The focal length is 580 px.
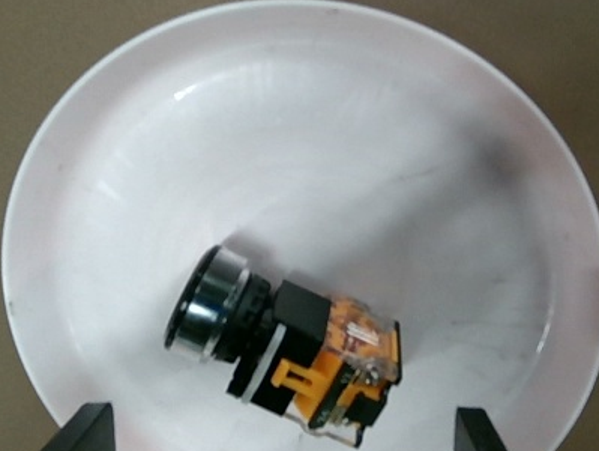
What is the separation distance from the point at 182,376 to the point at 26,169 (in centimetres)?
8.9

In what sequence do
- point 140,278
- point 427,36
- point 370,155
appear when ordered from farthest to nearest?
point 140,278 → point 370,155 → point 427,36

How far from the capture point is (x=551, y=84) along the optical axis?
0.539 ft

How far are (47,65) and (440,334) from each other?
6.02 inches

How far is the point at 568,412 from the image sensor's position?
0.176 m

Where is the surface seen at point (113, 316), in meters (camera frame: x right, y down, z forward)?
(-0.065, 0.032, 0.207)

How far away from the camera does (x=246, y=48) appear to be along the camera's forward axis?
0.548 ft

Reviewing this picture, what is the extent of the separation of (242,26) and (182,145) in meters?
0.045

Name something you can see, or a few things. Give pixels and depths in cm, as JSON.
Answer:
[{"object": "switch", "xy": [294, 351], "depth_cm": 16.5}, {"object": "plate", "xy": [445, 148], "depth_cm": 17.2}]

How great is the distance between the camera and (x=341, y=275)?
19.2 centimetres

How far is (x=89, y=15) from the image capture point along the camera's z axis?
0.577 feet

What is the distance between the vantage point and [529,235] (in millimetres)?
176

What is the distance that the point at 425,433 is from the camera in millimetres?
206

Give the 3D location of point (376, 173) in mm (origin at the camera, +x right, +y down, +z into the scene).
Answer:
(24, -16, 179)

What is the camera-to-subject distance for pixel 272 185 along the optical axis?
0.185m

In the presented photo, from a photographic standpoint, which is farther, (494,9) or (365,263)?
(365,263)

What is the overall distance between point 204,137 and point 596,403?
0.520 ft

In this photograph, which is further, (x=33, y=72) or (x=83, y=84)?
(x=33, y=72)
